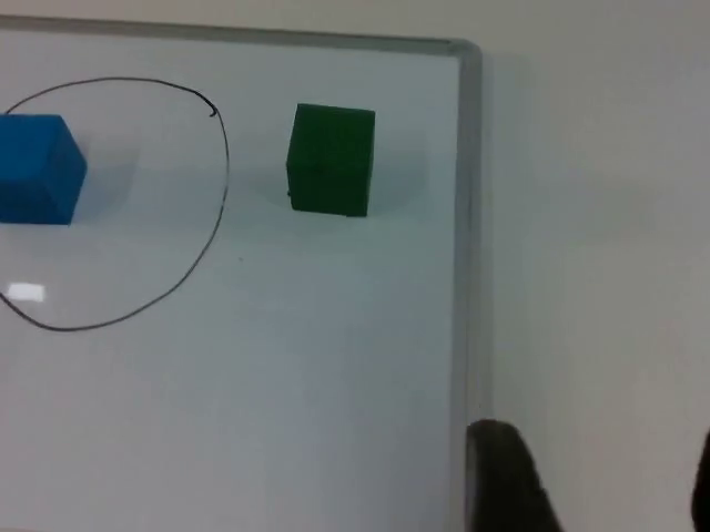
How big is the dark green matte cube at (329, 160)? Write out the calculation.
Physical size ≈ 6.6 cm
Endpoints: (324, 212), (335, 107)
Size in pixels = sqrt((335 - 324)^2 + (212 - 107)^2) = 106 px
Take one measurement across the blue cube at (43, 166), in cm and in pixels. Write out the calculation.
Physical size ≈ 6.7 cm
Endpoints: (43, 115), (43, 223)
Size in pixels = 223 - 115 = 108 px
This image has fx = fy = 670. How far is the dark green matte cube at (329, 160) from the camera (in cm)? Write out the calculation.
Depth = focal length * physical size / size in pixels = 670 * 6.6 / 106 = 41.7 cm
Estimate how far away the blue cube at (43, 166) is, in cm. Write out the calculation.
Depth = focal length * physical size / size in pixels = 670 * 6.7 / 108 = 41.6 cm
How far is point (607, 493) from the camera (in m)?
0.36
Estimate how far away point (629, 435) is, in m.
0.38
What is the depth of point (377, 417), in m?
0.38
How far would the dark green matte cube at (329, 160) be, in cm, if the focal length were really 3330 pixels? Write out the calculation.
Depth = focal length * physical size / size in pixels = 3330 * 6.6 / 106 = 207.3 cm
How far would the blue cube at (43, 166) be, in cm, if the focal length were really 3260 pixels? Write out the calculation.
Depth = focal length * physical size / size in pixels = 3260 * 6.7 / 108 = 202.2 cm
